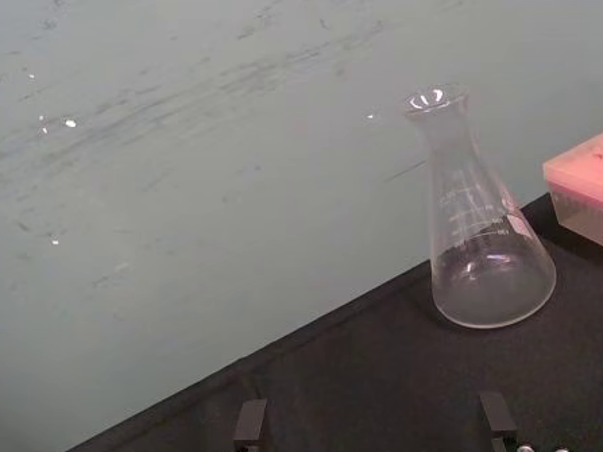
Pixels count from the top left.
Assess if point (x=572, y=281) is at a larger distance from the camera than point (x=591, y=370).
[a] Yes
[b] No
Answer:
[a] Yes
Point (x=139, y=284) — depth?
[a] 5.3 in
[b] 11.5 in
[c] 24.7 in
Answer:
[c] 24.7 in
What depth does the camera see point (x=580, y=84) at?
[a] 25.6 in
[b] 17.8 in
Answer:
[a] 25.6 in
Work out how far point (x=82, y=242) is from point (x=551, y=309).
[a] 18.9 in
[b] 55.0 in
[c] 32.3 in
Answer:
[a] 18.9 in
